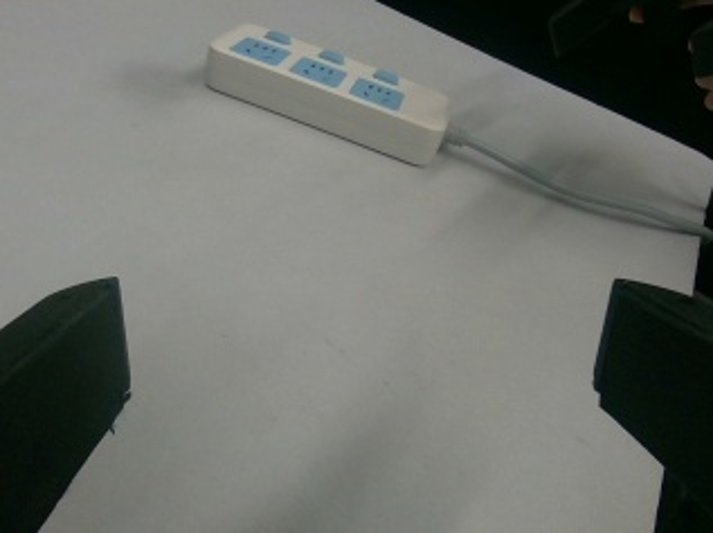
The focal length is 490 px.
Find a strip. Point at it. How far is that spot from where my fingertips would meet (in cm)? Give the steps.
Where the fingertips would meet: pixel (356, 295), depth ≈ 11.4 cm
Strip: pixel (327, 88), depth ≈ 31.2 cm
Forward = object depth - fingertip depth = 31.2 - 11.4 = 19.8 cm
Right of the fingertips ≈ -0.2 cm
Down from the fingertips ≈ -11.9 cm
Distance = sqrt(forward^2 + right^2 + down^2) = sqrt(19.8^2 + (-0.2)^2 + (-11.9)^2) = 23.1 cm
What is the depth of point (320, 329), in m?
0.207
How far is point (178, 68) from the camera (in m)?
0.343
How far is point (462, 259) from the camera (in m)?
0.266
